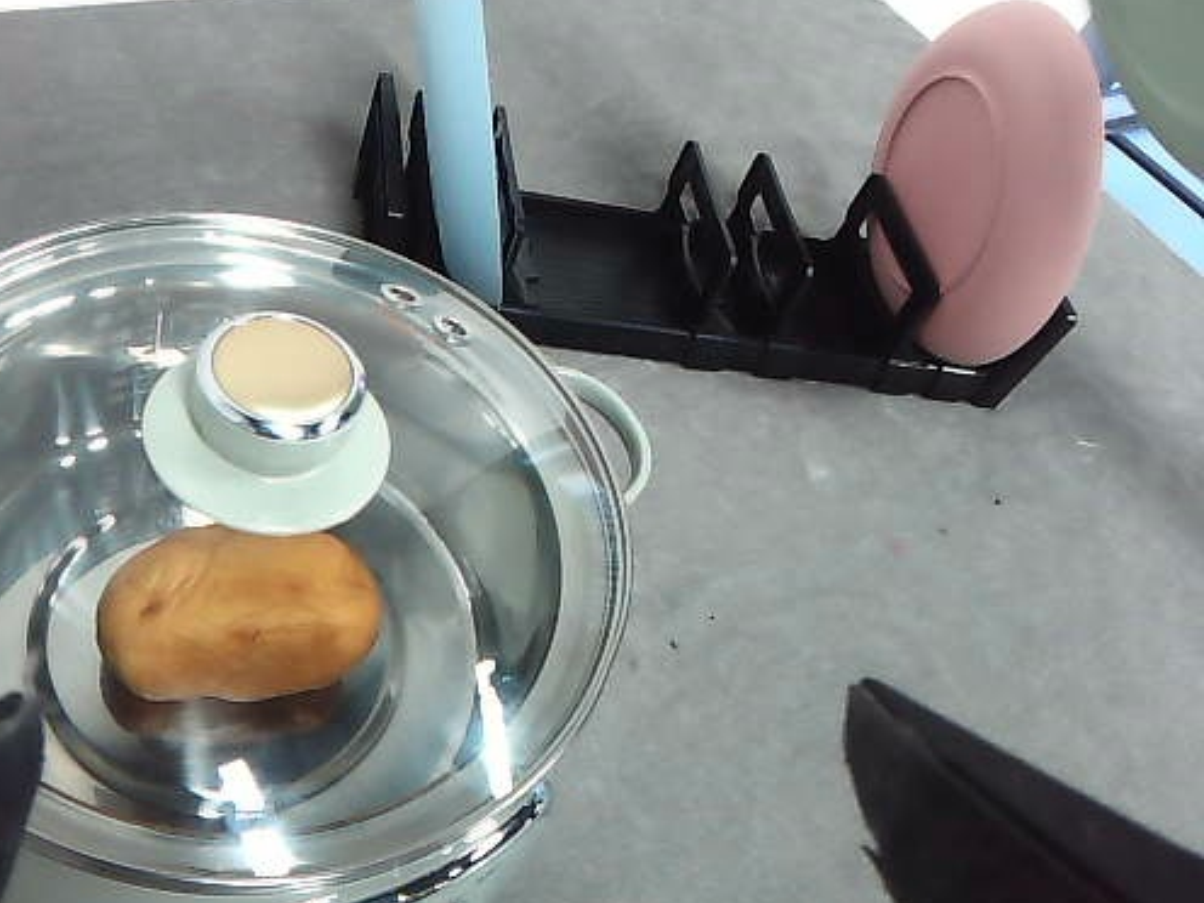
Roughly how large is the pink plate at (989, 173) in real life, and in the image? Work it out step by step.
True size ≈ 17.9 cm
Opposite edges: (960, 19), (1036, 331)
Apparent size = √((1036 - 960)² + (331 - 19)²) = 321 px
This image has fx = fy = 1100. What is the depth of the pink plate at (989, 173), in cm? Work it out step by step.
Depth = focal length × true size / apparent size = 1100 × 17.9 / 321 = 61.3 cm
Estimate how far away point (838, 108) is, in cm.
88.0
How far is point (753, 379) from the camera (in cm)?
65.2
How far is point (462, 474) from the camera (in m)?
0.425
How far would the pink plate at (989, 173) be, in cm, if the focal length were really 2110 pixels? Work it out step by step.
Depth = focal length × true size / apparent size = 2110 × 17.9 / 321 = 117.7 cm
